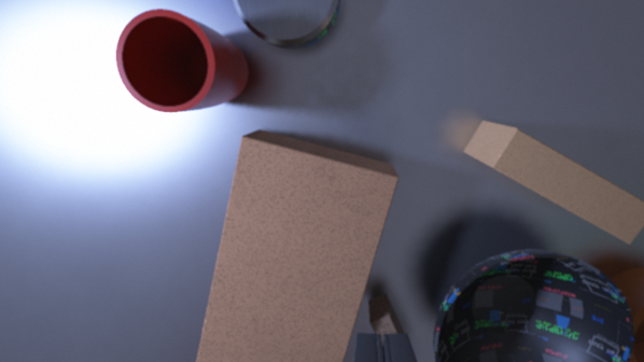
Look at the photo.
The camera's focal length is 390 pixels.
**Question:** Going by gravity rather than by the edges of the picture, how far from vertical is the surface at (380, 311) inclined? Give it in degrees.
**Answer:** 1 deg.

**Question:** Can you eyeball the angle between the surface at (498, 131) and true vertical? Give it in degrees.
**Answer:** 0 deg.

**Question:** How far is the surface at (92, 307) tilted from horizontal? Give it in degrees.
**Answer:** 0 deg.

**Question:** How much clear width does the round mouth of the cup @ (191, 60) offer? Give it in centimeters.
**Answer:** 6 centimeters.

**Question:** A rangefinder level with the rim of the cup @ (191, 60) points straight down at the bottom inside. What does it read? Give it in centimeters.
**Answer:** 9 centimeters.

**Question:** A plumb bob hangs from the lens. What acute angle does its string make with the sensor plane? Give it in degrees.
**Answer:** 76 deg.

